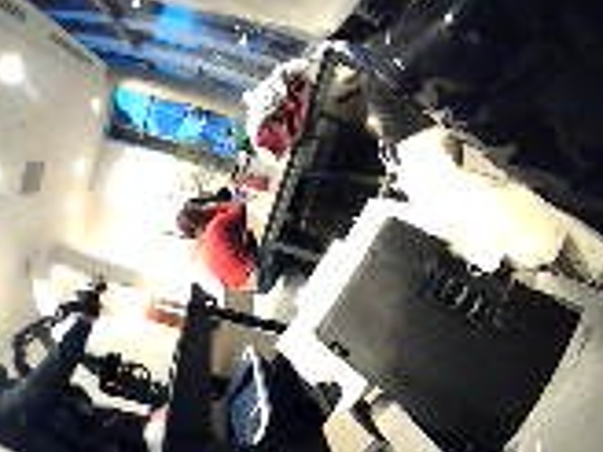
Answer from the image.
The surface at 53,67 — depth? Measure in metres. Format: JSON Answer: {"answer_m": 3.1}
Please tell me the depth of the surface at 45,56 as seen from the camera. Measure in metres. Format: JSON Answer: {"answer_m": 2.8}
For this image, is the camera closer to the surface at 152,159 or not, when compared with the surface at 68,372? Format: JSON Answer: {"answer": false}
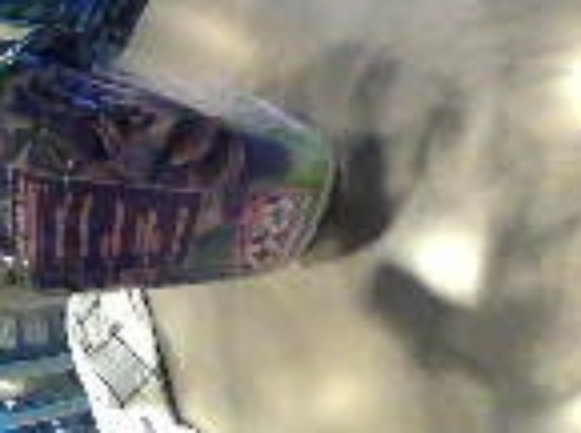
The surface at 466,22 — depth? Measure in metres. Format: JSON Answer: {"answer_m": 0.1}
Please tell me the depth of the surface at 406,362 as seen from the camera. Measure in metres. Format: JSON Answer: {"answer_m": 0.1}
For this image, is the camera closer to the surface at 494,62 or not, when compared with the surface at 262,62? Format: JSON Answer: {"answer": true}
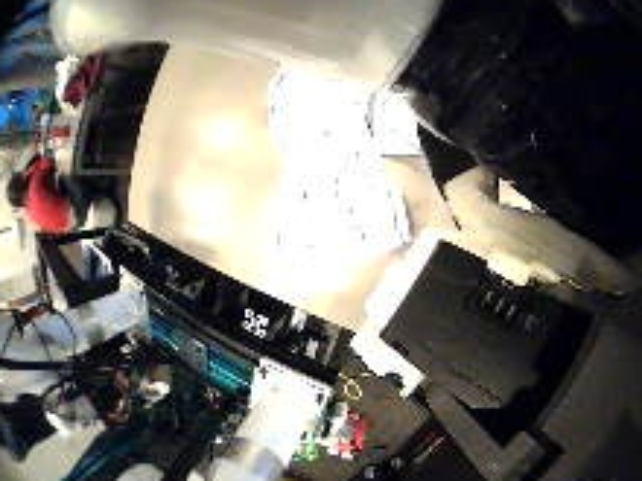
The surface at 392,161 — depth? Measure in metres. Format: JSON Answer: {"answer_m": 0.3}
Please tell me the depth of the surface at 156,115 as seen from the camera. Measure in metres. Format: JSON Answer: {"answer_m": 0.4}
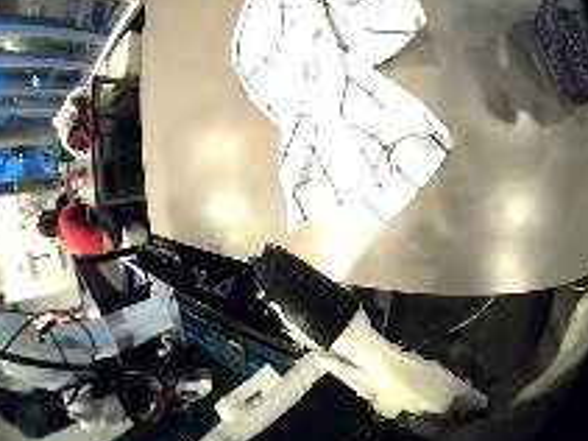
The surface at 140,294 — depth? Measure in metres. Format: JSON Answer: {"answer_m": 0.6}
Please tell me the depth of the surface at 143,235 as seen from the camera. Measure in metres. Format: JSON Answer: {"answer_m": 1.7}
